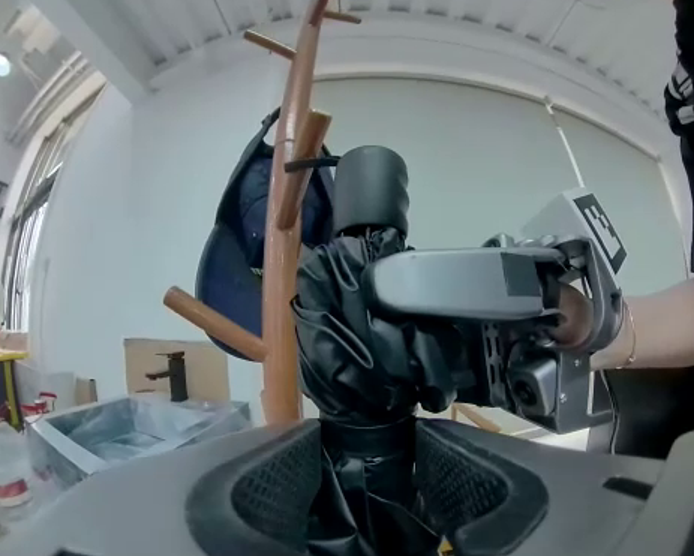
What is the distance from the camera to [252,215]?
245mm

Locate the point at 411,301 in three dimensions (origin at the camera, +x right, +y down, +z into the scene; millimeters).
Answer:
(26, 9, 87)

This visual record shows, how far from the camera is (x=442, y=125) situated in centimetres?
121.1

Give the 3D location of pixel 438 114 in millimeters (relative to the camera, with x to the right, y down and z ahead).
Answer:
(547, -1055, 1237)

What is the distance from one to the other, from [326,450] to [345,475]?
0.015 m

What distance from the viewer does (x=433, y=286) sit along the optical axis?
88mm

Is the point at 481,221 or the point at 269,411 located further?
the point at 481,221

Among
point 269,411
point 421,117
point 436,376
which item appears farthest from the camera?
point 421,117

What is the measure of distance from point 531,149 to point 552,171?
198mm

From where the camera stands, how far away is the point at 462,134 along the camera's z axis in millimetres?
1186

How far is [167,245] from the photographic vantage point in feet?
2.981

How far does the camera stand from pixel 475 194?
1.085m

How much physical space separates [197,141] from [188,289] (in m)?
0.804

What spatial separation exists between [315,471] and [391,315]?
7.7 centimetres

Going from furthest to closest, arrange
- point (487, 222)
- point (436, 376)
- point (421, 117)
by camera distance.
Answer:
point (421, 117) → point (487, 222) → point (436, 376)

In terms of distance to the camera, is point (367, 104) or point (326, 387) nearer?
point (326, 387)

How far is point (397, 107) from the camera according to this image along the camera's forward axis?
4.162ft

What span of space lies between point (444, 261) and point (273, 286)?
0.479 ft

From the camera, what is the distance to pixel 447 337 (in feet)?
0.312

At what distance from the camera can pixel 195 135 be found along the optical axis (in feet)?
3.422

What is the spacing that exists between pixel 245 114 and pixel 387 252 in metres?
1.375

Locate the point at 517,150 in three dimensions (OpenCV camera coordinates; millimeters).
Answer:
(1037, -842, 1128)

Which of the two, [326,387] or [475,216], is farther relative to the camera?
[475,216]
